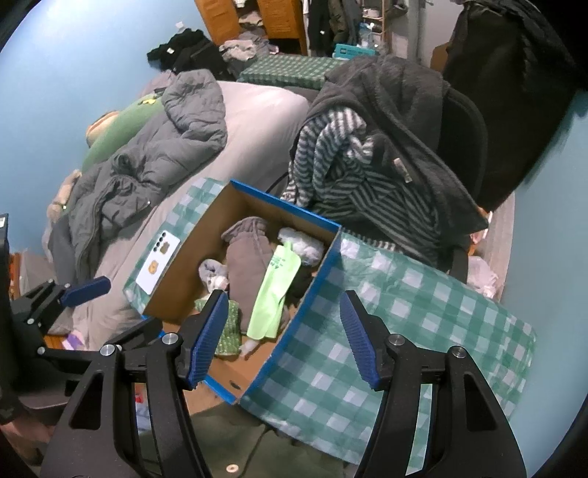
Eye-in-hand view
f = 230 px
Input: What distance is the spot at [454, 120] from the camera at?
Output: 0.32 m
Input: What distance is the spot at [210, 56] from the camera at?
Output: 1.37 m
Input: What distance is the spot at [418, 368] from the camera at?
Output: 0.07 m
